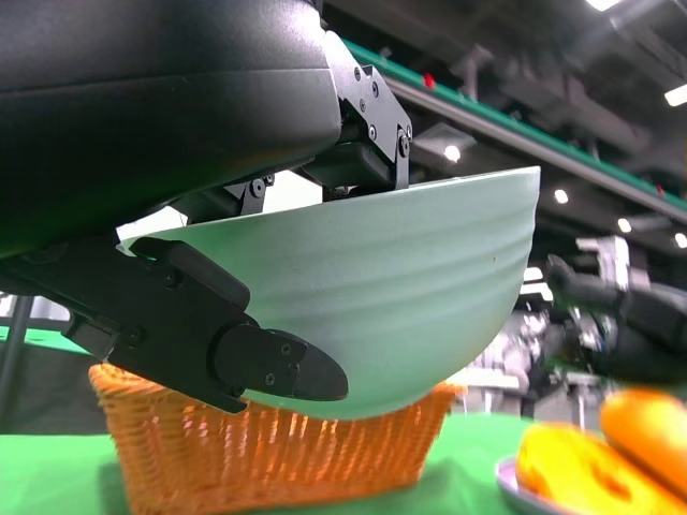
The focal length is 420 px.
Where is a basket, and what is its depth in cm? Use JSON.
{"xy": [269, 456], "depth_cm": 27.9}
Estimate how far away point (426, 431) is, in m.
0.343
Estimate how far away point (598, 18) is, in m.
3.338
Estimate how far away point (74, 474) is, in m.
0.325
